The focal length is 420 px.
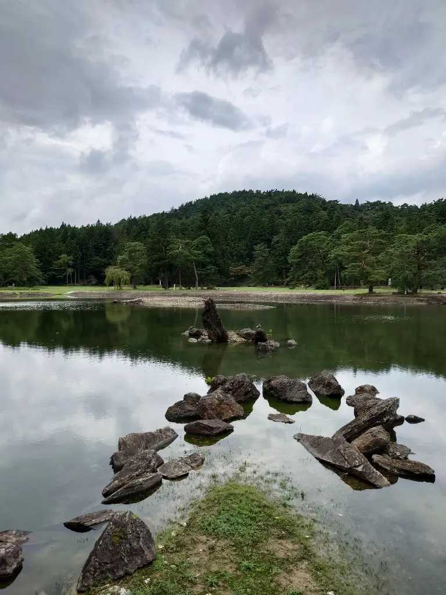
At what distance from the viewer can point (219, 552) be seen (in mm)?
6754

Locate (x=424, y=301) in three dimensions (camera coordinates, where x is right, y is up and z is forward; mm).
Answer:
(28030, -605, 57875)

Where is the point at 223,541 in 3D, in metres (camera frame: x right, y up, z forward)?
(0.00, -4.12, 7.04)

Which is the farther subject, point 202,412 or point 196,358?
point 196,358

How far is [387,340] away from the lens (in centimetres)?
2833

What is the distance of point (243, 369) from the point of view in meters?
20.4

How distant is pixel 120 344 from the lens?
1041 inches

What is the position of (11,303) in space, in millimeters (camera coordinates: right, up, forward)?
(-31283, -818, 61750)

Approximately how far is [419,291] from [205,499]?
66.0 meters

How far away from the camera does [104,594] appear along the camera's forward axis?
19.3 ft

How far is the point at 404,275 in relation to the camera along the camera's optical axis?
193 feet

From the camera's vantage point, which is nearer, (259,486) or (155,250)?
(259,486)

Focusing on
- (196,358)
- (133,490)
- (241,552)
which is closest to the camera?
(241,552)

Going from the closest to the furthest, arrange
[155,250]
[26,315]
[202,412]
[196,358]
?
1. [202,412]
2. [196,358]
3. [26,315]
4. [155,250]

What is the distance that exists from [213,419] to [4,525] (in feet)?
21.0

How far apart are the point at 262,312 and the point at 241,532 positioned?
135ft

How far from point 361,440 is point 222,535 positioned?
5.12 m

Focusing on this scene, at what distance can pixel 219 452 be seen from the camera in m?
10.8

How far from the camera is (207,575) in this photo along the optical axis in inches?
244

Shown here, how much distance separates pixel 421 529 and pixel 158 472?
539 cm

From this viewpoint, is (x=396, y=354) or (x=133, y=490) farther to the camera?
(x=396, y=354)

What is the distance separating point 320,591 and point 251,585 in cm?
97

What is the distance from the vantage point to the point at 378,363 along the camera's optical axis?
852 inches
